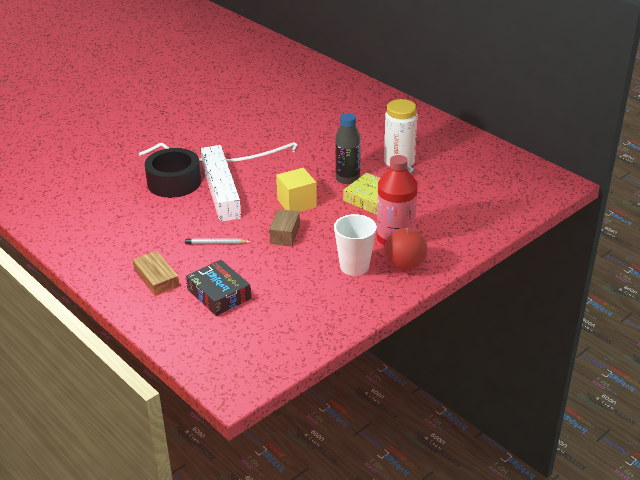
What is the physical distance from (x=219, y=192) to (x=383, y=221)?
316 mm

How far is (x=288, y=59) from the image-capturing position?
7.643 feet

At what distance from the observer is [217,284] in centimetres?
159.5

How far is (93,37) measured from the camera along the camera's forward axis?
8.008 ft

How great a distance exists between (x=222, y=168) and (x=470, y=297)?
762 millimetres

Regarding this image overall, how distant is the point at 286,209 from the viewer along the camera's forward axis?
1.817 meters

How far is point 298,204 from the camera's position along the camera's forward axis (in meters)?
1.805

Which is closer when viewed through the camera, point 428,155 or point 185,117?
point 428,155

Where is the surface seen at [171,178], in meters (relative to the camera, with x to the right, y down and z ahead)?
(-0.281, -0.116, 1.833)

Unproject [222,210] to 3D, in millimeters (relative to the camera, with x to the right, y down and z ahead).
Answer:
(-179, -54, 1779)

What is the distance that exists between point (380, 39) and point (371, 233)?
71.3cm

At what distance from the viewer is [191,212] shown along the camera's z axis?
5.966 feet

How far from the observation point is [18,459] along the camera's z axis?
1.917 meters

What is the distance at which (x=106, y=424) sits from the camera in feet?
4.552

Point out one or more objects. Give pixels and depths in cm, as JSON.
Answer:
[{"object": "box", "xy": [220, 183], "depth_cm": 181.6}, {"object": "jar", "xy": [400, 130], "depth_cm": 187.1}]

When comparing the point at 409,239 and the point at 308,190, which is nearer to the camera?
the point at 409,239

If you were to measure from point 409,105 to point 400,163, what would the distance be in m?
0.269

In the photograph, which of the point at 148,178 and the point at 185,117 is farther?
the point at 185,117
